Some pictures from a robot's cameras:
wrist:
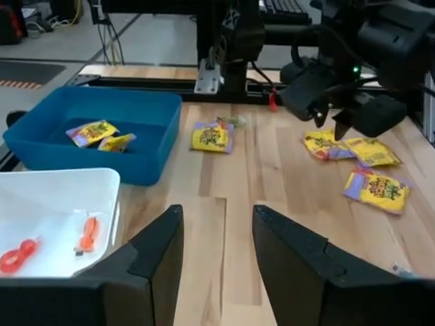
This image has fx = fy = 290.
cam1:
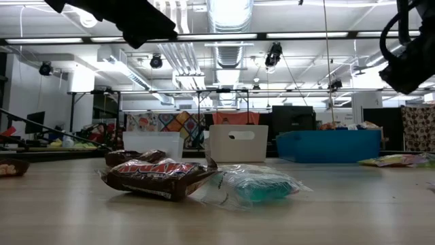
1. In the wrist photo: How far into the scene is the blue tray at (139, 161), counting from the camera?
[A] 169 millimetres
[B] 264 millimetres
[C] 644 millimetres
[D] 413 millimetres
D
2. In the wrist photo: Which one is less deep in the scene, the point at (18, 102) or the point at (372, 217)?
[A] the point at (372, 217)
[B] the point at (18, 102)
A
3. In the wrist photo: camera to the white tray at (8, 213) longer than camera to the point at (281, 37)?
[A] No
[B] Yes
A
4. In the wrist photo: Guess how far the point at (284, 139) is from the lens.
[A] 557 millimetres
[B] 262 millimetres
A
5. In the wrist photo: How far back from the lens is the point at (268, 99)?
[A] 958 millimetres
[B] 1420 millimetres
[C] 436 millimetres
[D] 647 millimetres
D
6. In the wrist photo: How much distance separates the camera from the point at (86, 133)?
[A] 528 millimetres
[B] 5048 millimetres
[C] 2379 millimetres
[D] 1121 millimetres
A
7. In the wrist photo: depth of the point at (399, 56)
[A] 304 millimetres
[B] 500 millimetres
A
